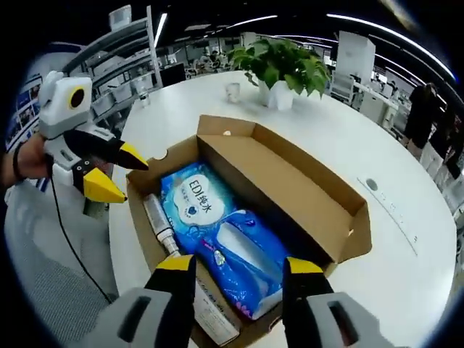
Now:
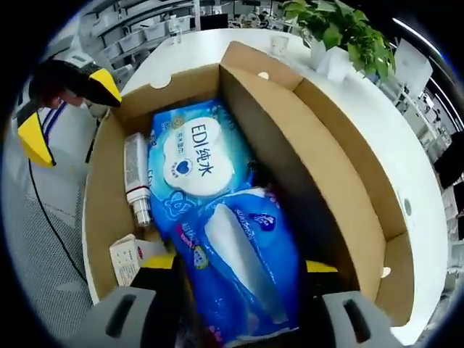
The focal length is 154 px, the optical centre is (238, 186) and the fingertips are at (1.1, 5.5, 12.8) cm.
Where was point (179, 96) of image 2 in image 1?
[174, 163]
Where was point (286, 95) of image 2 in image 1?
[245, 143]
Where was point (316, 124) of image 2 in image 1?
[271, 155]
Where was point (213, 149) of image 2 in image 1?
[208, 195]
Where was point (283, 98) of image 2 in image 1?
[244, 147]
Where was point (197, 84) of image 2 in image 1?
[185, 152]
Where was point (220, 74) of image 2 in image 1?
[198, 142]
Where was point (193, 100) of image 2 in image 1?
[184, 164]
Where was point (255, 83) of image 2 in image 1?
[223, 143]
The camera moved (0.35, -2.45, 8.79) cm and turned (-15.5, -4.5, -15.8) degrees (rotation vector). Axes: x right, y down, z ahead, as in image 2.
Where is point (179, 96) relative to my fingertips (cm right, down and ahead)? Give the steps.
In image 1: (174, 163)
Lens distortion: too large to triangulate
Estimated depth ≈ 16.3 cm
Right of the camera ≈ -7.7 cm
Down from the camera ≈ -11.7 cm
Offset = (right, down, depth) − fingertips = (-7.7, -11.7, 16.3) − (1.1, 5.5, 12.8) = (-8.8, -17.2, 3.5) cm
If I closed now, would that point be between the fingertips? no
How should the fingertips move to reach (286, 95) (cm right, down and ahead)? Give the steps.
In image 1: (245, 143)
Lens distortion: too large to triangulate
Estimated depth ≈ 17.8 cm
Right of the camera ≈ 6.6 cm
Down from the camera ≈ -12.6 cm
Offset = (right, down, depth) − fingertips = (6.6, -12.6, 17.8) − (1.1, 5.5, 12.8) = (5.5, -18.1, 5.0) cm
If I closed now, would that point be between the fingertips? no
